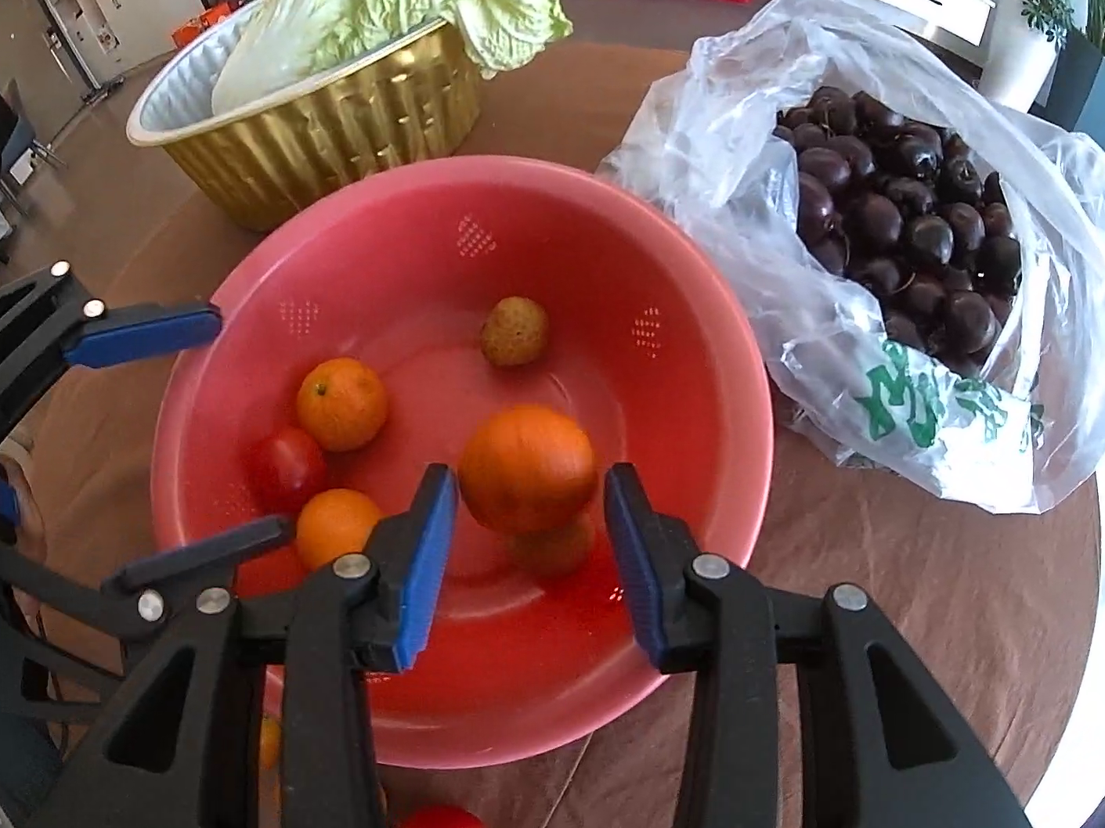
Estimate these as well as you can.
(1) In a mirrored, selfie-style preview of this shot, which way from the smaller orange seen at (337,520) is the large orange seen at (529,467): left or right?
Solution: left
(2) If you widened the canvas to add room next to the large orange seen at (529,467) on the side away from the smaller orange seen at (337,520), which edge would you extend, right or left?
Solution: right
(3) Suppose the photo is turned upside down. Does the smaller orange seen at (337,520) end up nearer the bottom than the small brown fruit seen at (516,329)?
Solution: no
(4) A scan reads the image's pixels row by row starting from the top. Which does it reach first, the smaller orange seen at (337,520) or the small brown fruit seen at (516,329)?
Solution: the small brown fruit
